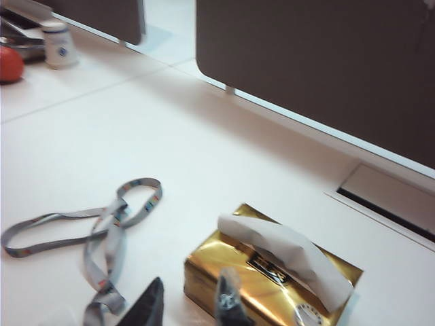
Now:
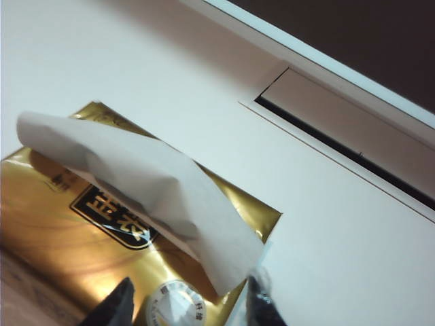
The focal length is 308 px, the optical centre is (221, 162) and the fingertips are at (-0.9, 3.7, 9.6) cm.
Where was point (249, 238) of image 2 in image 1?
[344, 280]
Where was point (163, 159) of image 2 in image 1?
[293, 237]
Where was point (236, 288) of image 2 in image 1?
[338, 309]
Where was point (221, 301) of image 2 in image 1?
[331, 316]
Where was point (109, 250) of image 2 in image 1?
[268, 285]
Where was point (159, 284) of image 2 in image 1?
[296, 305]
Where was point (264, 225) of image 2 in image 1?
[352, 276]
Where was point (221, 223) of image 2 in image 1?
[327, 272]
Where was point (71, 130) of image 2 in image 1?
[247, 223]
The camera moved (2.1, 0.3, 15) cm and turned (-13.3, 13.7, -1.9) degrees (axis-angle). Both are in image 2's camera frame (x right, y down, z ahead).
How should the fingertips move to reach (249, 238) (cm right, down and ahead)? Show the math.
Match in image 1: (344, 280)
Lens distortion: small
Corrected for the turn = (344, 280) rotated by (13.3, -13.7, 1.9) degrees = (258, 201)
Parallax in y = 201 − 238 = -37 px
Pixels from centre = 201 − 162 = 39 px
Depth = (focal length × move down − pixels from centre × move ahead) / parallax = (308 × 0.3 − 39 × 15) / (-37) = (92.4 − 585) / (-37) = -492.6 / (-37) = 13.3 cm
Right of the camera = (x − centre x) × depth / focal length = (249 − 221) × 13.3 / 308 = 1.2 cm
Down from the camera = (y − centre y) × depth / focal length = (238 − 162) × 13.3 / 308 = 3.3 cm
Offset = (right, down, depth) − fingertips = (1.2, 3.3, 13.3) − (-0.9, 3.7, 9.6) = (2.1, -0.4, 3.7) cm
Between the fingers? no
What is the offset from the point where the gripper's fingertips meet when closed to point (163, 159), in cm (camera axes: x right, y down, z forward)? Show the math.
Match in image 1: (293, 237)
Lens distortion: small
Corrected for the turn = (293, 237) rotated by (13.3, -13.7, 1.9) degrees = (216, 164)
Parallax in x = 216 − 163 = 53 px
Pixels from centre = 216 − 221 = -5 px
Depth = (focal length × move right − pixels from centre × move ahead) / parallax = (308 × 2.1 − (-5) × 15) / 53 = (646.8 − (-75)) / 53 = 721.8 / 53 = 13.6 cm
Right of the camera = (x − centre x) × depth / focal length = (163 − 221) × 13.6 / 308 = -2.6 cm
Down from the camera = (y − centre y) × depth / focal length = (159 − 162) × 13.6 / 308 = -0.1 cm
Offset = (right, down, depth) − fingertips = (-2.6, -0.1, 13.6) − (-0.9, 3.7, 9.6) = (-1.7, -3.8, 4.0) cm
Between the fingers? no
